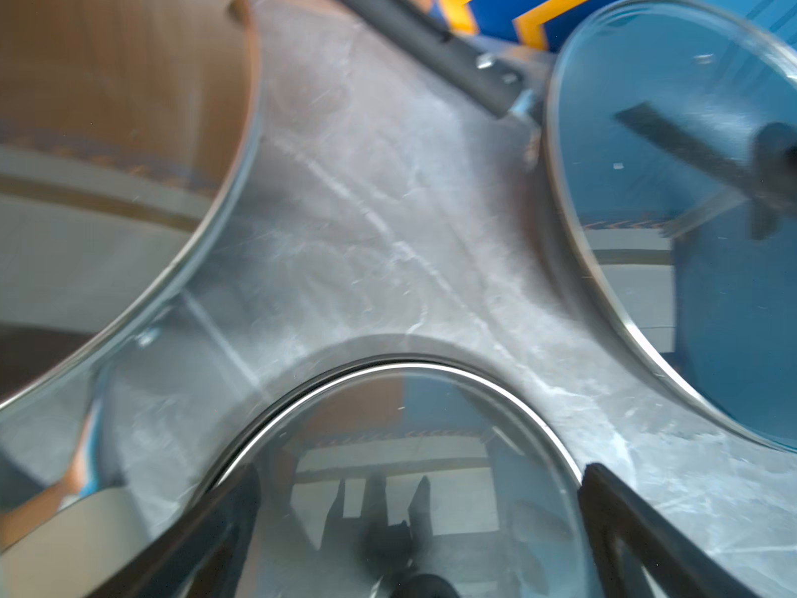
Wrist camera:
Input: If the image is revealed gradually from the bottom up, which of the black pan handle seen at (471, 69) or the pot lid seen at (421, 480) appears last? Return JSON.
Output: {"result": "the black pan handle"}
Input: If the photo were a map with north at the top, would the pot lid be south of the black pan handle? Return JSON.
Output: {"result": "yes"}
